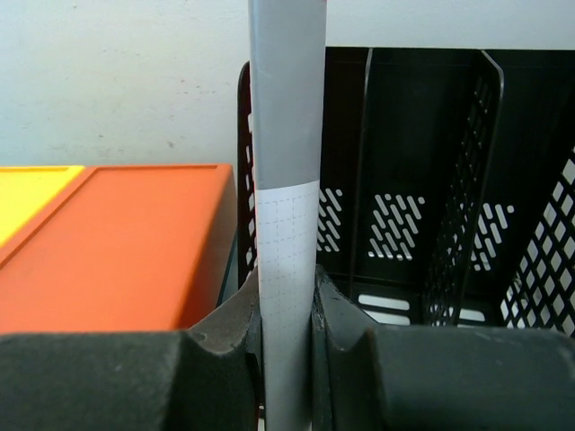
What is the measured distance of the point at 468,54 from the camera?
25.8cm

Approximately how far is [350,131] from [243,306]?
25.5 centimetres

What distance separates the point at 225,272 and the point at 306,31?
0.273 m

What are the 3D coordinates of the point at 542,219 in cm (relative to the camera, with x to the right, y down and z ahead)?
(21.7, 0.1, 30.3)

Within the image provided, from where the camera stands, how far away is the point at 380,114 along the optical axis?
30.5cm

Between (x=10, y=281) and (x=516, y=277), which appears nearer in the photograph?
(x=10, y=281)

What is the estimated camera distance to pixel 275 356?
0.096 m

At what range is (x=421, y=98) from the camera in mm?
286

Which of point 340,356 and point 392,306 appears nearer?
point 340,356

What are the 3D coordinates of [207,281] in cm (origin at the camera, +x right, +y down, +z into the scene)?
(-6.6, 5.0, 27.6)

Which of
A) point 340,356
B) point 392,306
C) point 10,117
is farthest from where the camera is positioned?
point 10,117

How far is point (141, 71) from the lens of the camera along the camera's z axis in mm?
423

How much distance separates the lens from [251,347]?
78mm

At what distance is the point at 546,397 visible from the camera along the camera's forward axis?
0.100 ft

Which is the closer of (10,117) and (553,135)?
(553,135)

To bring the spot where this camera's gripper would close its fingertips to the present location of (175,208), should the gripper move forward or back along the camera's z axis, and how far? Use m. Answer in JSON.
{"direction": "forward", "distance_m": 0.166}

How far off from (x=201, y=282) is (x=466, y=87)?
0.251m

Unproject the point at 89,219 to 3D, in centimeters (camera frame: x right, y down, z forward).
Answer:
(-17.8, 0.1, 30.8)

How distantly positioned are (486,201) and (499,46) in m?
0.171

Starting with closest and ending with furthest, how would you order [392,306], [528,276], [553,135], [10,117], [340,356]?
[340,356] < [553,135] < [528,276] < [392,306] < [10,117]

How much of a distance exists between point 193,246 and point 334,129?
16.3 centimetres

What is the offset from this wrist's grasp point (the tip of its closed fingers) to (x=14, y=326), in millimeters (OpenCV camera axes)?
(-173, 45, 72)

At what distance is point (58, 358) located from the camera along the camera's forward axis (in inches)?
1.29

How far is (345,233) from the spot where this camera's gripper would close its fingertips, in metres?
0.240

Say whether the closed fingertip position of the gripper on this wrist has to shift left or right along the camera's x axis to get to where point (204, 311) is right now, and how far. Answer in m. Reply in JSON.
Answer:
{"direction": "left", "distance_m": 0.063}

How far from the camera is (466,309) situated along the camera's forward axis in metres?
0.386

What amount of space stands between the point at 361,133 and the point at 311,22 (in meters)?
0.225
